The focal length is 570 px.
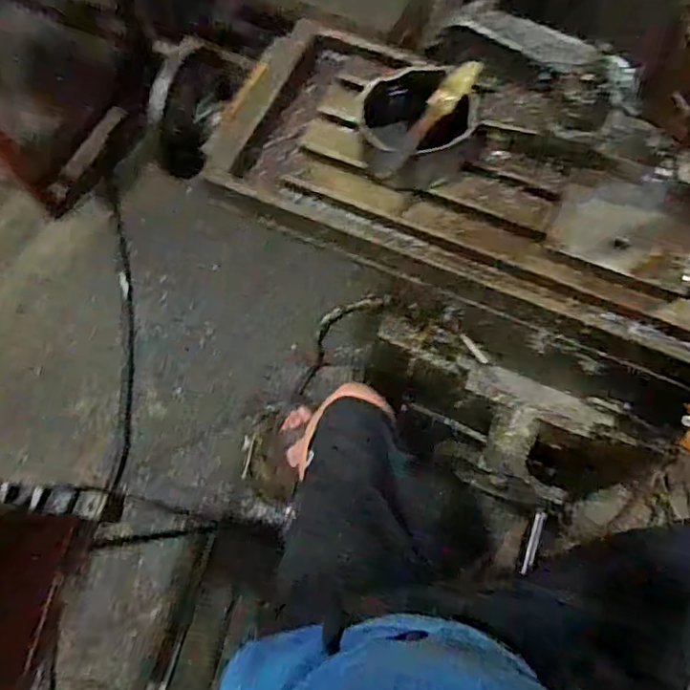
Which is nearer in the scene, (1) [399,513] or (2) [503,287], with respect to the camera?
(2) [503,287]

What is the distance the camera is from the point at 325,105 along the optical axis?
0.625 m

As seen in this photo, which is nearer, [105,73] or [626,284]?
[626,284]

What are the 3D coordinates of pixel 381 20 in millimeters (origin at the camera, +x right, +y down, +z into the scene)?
(96, -849, 1488)

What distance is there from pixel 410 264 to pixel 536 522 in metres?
0.356

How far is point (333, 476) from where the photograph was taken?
66.5 centimetres

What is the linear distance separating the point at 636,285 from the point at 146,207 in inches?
51.90

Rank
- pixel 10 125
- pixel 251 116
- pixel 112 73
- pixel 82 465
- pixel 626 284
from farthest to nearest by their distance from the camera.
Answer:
pixel 112 73 → pixel 10 125 → pixel 82 465 → pixel 251 116 → pixel 626 284

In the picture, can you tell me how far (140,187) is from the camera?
1525 mm

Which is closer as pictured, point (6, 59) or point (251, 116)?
point (251, 116)

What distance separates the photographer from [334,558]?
62.0cm

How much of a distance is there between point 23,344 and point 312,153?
3.825 ft

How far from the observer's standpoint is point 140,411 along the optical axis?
1.392 meters

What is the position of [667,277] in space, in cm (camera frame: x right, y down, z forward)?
(29.7, -6.2, 52.4)

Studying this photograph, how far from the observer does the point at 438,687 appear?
1.610 feet

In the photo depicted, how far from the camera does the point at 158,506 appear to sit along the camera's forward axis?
1302mm

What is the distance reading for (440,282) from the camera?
575mm

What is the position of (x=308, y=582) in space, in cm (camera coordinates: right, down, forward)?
(-3.9, 25.4, 60.8)

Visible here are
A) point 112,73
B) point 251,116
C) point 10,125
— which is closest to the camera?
point 251,116

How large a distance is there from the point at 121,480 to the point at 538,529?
0.994 metres

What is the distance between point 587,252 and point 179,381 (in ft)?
3.630

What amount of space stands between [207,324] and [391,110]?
0.981 meters

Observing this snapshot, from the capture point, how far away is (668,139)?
52.6 centimetres
